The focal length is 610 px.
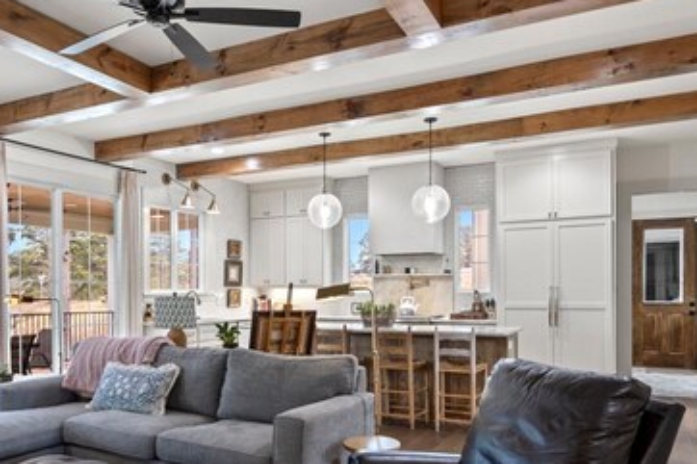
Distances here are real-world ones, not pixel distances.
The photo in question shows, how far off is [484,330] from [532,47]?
92.3 inches

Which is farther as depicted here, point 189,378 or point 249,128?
point 249,128

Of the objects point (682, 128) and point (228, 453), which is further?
point (682, 128)

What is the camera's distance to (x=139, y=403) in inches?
145

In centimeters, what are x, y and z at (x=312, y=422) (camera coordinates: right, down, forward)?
(-18, 92, 291)

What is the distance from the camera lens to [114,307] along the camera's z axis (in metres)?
6.66

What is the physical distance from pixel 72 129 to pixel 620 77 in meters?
4.93

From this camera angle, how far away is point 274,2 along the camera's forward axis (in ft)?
11.6

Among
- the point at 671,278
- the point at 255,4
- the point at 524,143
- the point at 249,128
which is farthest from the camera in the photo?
the point at 671,278

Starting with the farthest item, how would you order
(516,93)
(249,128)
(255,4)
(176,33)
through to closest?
(249,128), (516,93), (255,4), (176,33)

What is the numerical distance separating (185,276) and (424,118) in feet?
13.1

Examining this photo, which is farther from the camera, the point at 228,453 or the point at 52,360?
the point at 52,360

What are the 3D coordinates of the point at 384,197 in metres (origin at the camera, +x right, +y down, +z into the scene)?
(0.43, -0.43, 7.93)

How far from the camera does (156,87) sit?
434cm

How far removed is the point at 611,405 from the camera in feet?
6.80

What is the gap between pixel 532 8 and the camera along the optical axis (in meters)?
3.26

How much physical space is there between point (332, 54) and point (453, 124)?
9.03 feet

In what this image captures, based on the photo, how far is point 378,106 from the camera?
202 inches

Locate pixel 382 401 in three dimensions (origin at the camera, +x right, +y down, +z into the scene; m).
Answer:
(0.30, 1.56, 5.60)

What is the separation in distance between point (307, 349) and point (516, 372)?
262 cm

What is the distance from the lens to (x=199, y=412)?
375 centimetres

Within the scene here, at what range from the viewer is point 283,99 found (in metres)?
5.27

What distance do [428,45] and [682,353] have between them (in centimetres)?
750
